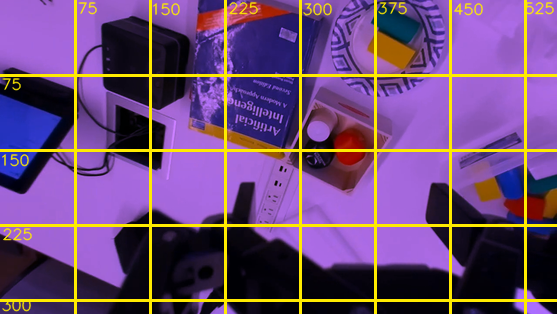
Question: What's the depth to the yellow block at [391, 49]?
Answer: About 45.5 cm from the camera.

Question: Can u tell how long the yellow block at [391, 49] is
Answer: That's around 6.2 cm.

